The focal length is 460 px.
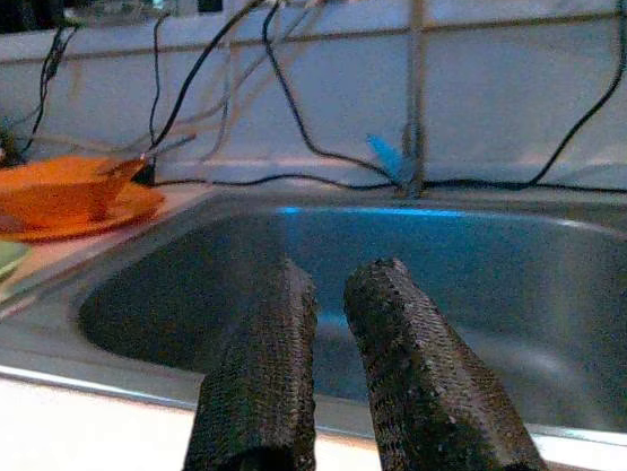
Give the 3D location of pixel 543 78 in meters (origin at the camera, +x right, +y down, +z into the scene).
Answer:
(0.259, -0.177, 0.517)

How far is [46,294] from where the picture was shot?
0.330 metres

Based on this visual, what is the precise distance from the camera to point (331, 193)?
1.894ft

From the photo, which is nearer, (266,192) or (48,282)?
(48,282)

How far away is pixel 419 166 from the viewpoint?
54.0 centimetres

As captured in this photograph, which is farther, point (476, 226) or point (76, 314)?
point (476, 226)

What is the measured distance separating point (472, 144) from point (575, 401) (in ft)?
0.996

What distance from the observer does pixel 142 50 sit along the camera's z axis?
621 mm

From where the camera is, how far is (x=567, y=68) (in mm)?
507

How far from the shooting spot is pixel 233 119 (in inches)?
24.64

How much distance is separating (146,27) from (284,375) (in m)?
0.657

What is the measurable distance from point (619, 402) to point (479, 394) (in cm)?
42.9

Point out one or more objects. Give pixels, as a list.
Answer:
- orange bowl (50, 188)

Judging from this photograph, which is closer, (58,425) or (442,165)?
(58,425)

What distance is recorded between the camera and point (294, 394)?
2.41 inches

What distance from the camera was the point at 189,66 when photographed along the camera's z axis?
610mm

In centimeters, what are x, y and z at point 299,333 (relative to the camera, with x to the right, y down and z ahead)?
(-0.2, 1.6, 7.2)
